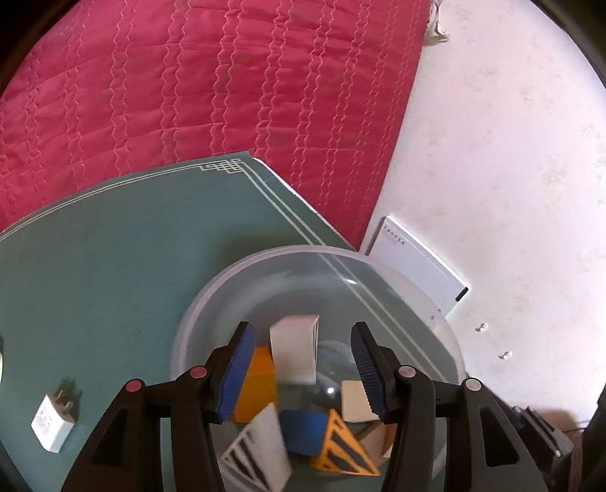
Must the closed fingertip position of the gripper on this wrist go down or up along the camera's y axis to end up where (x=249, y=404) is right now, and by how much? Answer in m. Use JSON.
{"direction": "down", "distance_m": 0.051}

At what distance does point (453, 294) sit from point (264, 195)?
2.242ft

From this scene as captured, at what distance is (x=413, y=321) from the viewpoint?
0.209 meters

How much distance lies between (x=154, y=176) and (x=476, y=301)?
3.023 ft

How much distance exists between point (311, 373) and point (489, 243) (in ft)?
2.221

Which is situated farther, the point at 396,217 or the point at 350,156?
the point at 396,217

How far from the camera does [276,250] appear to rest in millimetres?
201

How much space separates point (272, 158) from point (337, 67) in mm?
274

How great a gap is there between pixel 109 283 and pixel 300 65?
0.506m

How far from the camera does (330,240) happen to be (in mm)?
290

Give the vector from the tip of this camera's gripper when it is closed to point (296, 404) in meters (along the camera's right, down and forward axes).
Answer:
(-0.005, 0.063, 0.014)

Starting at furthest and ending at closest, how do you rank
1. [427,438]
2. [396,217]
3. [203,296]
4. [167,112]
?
[396,217] → [167,112] → [203,296] → [427,438]

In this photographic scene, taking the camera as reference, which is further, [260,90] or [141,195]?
[260,90]

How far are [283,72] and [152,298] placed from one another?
46.5 centimetres

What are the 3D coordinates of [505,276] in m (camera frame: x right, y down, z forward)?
(0.600, 0.033, 0.505)

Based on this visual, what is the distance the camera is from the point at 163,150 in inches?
13.50

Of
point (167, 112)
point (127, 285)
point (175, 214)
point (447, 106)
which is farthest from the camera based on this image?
point (447, 106)

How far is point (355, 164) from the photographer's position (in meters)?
0.631

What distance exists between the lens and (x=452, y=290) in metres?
0.669

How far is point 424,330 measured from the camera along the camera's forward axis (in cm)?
19.8

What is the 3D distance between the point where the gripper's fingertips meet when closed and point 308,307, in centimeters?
7.4

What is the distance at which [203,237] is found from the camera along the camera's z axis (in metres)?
0.249

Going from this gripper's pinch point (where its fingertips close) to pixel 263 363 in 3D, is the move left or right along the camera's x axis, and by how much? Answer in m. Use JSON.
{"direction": "left", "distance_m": 0.027}

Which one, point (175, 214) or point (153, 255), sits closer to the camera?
point (153, 255)

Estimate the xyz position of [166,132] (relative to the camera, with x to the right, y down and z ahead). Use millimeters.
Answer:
(-254, -245, 325)

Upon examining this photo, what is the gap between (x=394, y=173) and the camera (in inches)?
28.97

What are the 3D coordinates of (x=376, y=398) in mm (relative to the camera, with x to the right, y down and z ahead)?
(26, 48, 72)
